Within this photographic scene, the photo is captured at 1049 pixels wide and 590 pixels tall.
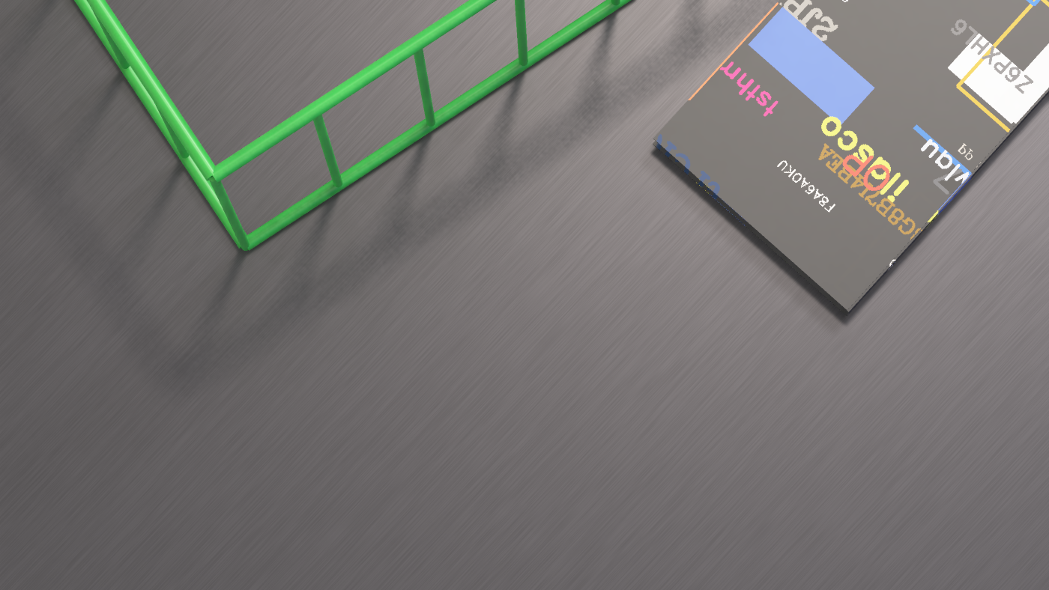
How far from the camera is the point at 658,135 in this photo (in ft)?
6.942

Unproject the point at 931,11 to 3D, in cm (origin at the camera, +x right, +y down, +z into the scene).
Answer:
(18.7, -13.0, 212.3)

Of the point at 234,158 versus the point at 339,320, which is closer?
the point at 234,158

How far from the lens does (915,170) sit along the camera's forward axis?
211.2 centimetres

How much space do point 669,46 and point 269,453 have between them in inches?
10.38

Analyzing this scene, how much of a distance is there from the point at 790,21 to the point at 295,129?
0.292 metres

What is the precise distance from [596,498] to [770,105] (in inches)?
7.75

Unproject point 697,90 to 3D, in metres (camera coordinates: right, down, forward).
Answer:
(0.079, -0.094, 2.119)

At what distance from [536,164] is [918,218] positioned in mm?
177

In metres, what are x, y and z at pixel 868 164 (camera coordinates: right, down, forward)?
(0.158, -0.060, 2.113)

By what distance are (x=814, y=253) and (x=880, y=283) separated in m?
0.036

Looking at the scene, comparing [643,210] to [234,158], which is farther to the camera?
[643,210]

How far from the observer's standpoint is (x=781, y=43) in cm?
212.1

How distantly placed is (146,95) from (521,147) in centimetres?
17.4

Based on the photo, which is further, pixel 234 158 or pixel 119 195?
pixel 119 195

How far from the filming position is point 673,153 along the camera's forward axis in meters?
2.115

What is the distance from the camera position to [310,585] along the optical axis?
2104mm

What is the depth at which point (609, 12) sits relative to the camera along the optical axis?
2134 mm

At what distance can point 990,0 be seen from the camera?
2.123m

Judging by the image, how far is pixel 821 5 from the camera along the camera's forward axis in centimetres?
212.4

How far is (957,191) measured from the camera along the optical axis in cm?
211.2
